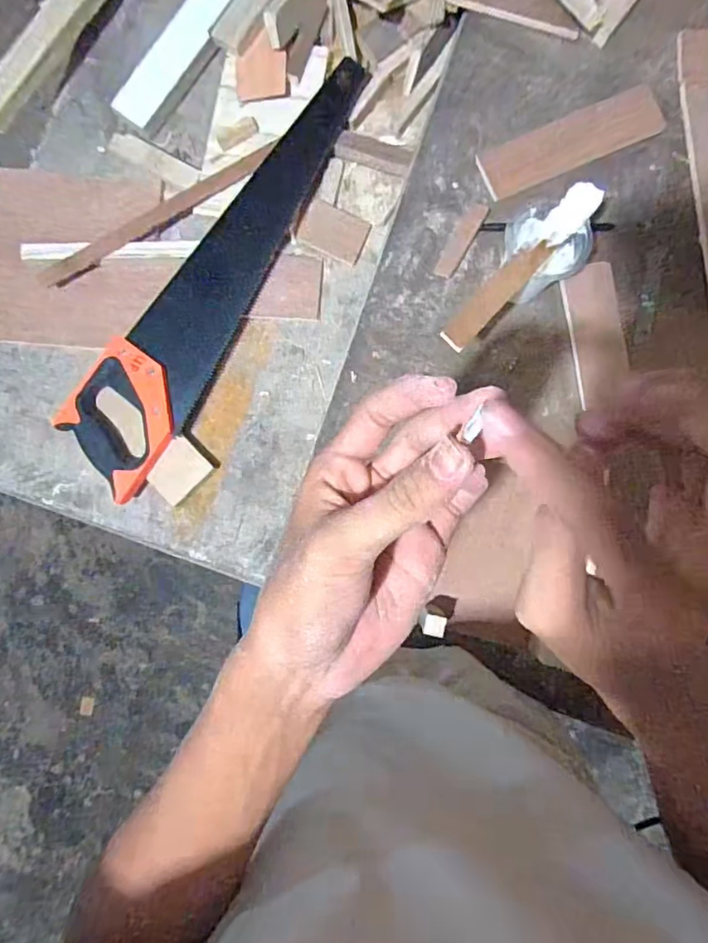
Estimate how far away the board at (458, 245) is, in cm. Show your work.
Opposite edges: (480, 204), (440, 277)
Real size ≈ 8.5 cm
Size in the image = √((480 - 440)² + (277 - 204)²) = 83 px
Focal length ≈ 530 px
Depth = focal length × real size / size in the image = 530 × 8.5 / 83 = 54.3 cm
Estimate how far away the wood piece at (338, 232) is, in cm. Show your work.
Opposite edges: (301, 218), (363, 248)
Real size ≈ 7.6 cm
Size in the image = √((363 - 301)² + (248 - 218)²) = 69 px
Depth = focal length × real size / size in the image = 530 × 7.6 / 69 = 58.4 cm
